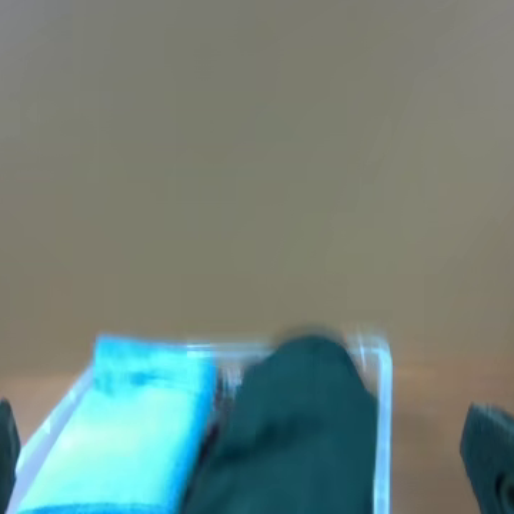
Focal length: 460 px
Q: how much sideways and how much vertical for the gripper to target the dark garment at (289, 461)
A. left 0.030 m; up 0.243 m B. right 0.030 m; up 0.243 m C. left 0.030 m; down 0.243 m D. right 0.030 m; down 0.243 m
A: D
